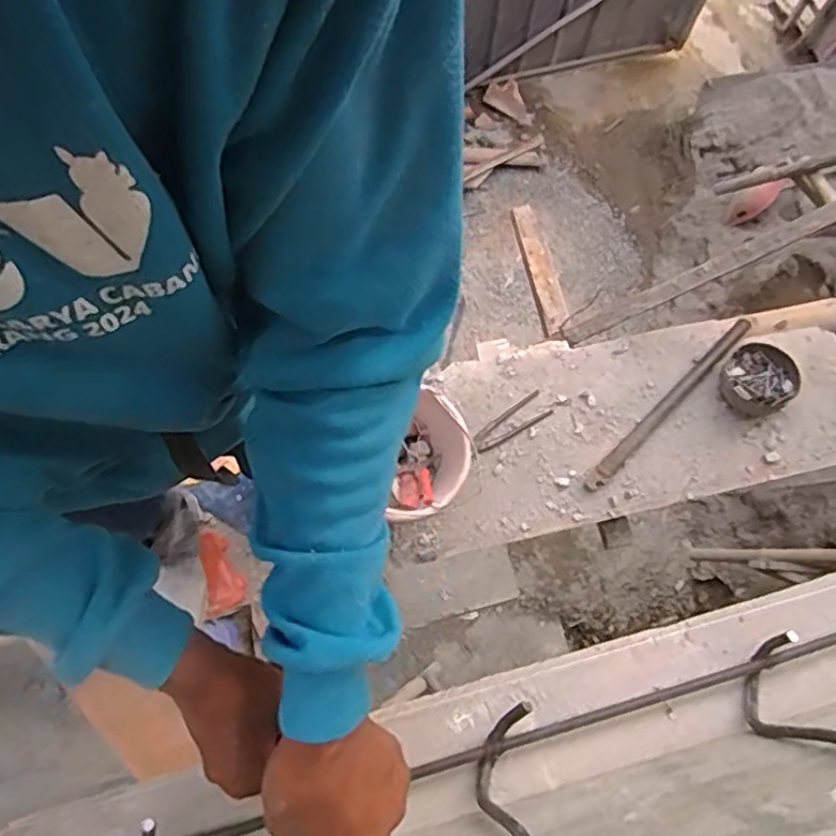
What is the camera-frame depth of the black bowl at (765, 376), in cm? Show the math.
Opposite edges: (719, 380), (801, 380)
True span parallel to the image plane ≈ 16.7 cm
Span in pixels = 801 - 719 = 82 px
Focal length ≈ 690 px
Depth = focal length * true span / span in pixels = 690 * 16.7 / 82 = 140.5 cm
